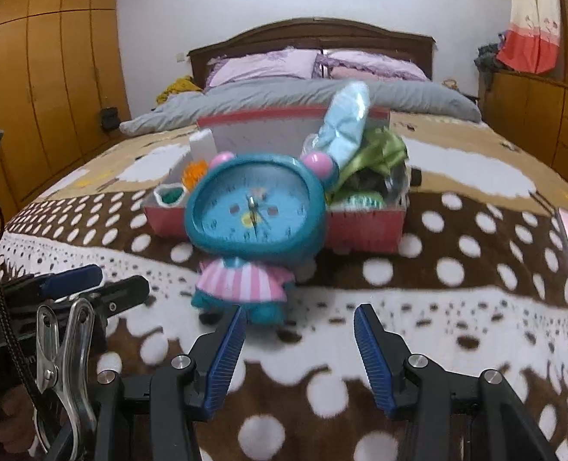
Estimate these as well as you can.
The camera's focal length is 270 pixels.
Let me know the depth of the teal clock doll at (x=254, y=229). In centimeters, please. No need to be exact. 19 centimeters
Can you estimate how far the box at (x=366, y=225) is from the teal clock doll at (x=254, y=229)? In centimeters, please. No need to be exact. 9 centimeters
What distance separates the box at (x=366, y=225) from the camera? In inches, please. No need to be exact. 8 inches
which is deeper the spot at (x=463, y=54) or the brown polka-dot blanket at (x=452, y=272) The spot at (x=463, y=54)
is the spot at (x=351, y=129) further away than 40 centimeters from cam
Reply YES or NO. NO
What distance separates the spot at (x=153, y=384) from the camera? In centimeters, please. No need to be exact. 6 centimeters
